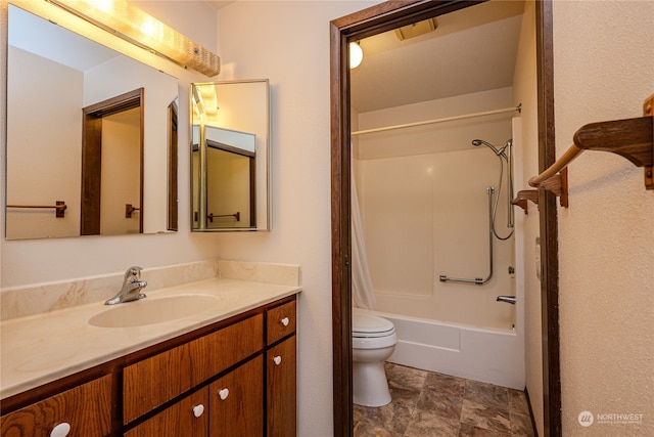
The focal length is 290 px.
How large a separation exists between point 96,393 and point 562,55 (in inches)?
60.7

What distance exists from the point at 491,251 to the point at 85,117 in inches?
114

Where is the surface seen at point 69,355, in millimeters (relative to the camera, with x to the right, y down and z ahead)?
(-614, 327, 703)

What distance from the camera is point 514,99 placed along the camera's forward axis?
7.85 feet

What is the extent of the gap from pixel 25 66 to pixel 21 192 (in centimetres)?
44

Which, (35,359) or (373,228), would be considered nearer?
(35,359)

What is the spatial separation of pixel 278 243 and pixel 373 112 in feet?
7.26

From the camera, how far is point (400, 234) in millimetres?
3059

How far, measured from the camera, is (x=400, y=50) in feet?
6.81

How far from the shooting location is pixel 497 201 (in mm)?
2592

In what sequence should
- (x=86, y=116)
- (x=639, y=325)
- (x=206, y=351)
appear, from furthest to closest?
(x=86, y=116) > (x=206, y=351) > (x=639, y=325)

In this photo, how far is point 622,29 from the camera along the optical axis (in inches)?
21.1

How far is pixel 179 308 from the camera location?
1323mm

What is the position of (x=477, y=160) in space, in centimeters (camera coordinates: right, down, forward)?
(139, -54, 271)

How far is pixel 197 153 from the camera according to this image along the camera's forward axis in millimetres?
1583

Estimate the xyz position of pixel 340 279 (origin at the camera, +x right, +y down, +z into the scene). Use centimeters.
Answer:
(6, 28, 135)

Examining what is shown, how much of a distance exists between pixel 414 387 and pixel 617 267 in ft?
6.00

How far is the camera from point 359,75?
95.9 inches

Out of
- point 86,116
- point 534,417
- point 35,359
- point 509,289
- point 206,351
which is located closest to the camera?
point 35,359

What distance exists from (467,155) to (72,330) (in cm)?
294

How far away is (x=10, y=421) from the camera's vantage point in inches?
23.0

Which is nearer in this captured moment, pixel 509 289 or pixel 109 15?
pixel 109 15

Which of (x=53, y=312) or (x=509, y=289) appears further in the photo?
(x=509, y=289)
